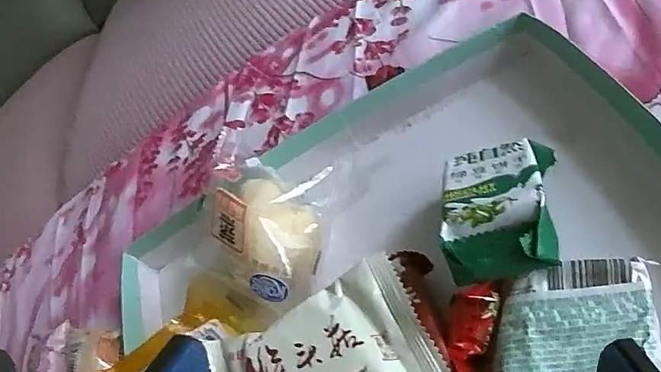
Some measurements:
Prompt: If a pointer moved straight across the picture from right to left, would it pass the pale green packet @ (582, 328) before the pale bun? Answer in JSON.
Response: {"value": "yes"}

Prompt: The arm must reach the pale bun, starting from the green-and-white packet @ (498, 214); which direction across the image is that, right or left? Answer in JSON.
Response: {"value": "left"}

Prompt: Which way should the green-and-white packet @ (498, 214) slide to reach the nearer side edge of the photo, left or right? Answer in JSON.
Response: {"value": "right"}

